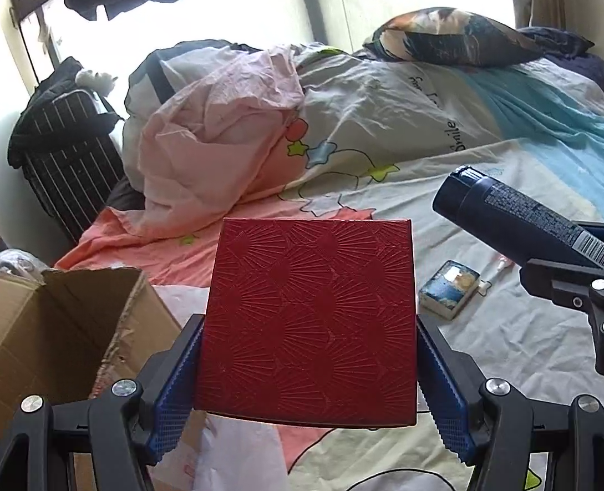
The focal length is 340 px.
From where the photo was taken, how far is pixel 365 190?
0.56 meters

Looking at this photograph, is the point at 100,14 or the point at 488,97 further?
the point at 100,14

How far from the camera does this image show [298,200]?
58.3 cm

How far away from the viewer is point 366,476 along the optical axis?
0.776 feet

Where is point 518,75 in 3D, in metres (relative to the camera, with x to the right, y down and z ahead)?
(0.510, -0.397, 0.611)

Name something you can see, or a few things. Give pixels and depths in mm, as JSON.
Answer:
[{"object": "gift box", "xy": [309, 324], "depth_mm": 98}, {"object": "open cardboard box", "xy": [46, 340], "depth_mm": 282}, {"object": "small blue packet", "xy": [451, 290], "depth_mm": 339}]

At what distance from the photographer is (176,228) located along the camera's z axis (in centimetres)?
57.2

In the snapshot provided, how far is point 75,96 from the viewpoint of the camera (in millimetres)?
722

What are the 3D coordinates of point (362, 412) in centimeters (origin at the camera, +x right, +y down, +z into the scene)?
(1.7, 4.8, 8.9)

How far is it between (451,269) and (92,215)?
972 millimetres

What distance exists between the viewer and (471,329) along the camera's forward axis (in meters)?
0.32

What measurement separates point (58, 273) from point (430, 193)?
0.52m

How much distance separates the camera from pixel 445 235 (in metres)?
0.43

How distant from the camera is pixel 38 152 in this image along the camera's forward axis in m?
0.72

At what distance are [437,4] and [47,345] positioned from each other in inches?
67.30

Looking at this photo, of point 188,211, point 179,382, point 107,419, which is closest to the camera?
point 107,419

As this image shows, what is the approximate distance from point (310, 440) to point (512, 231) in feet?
0.81

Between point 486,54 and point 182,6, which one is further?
point 182,6
